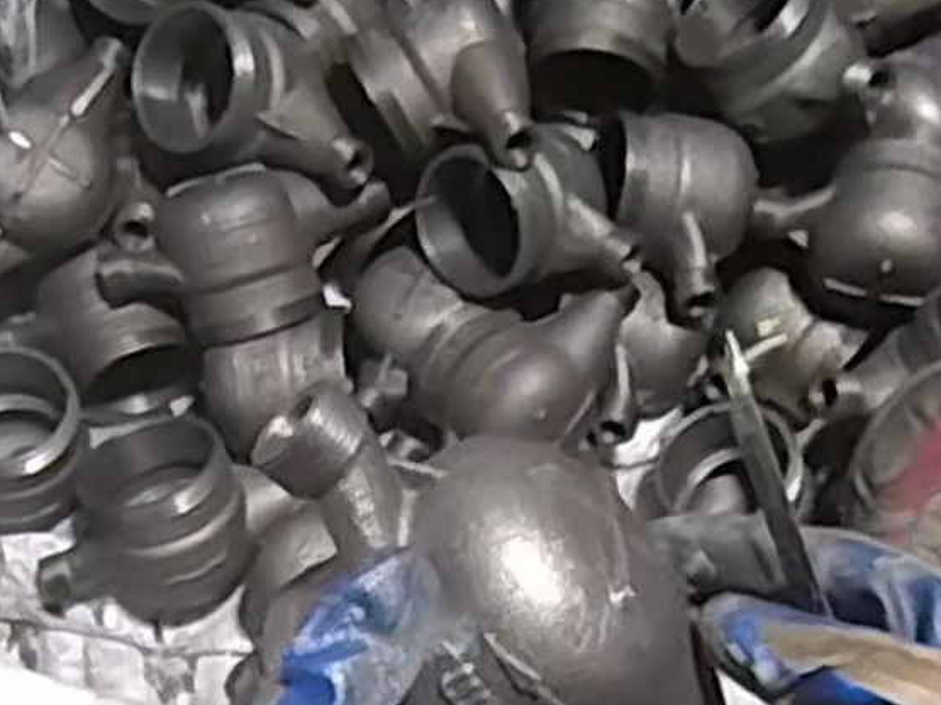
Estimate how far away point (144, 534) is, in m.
0.686
